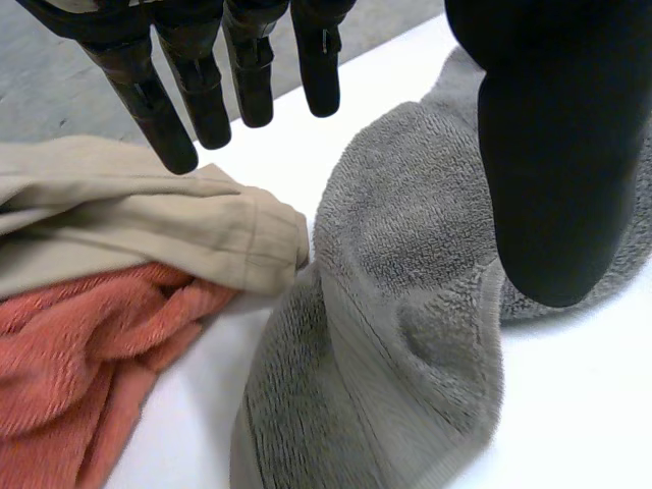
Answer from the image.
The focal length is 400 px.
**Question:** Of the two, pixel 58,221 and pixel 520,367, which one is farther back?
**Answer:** Pixel 58,221.

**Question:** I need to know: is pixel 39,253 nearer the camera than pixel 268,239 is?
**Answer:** Yes.

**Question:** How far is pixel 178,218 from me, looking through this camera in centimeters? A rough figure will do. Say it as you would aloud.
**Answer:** Twenty-four centimetres.

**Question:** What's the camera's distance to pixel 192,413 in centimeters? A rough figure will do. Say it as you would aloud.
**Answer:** Twenty-two centimetres.

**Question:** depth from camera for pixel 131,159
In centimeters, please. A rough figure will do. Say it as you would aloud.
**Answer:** Twenty-seven centimetres.

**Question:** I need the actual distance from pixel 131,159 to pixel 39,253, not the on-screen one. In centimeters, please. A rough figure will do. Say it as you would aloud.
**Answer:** Nine centimetres.

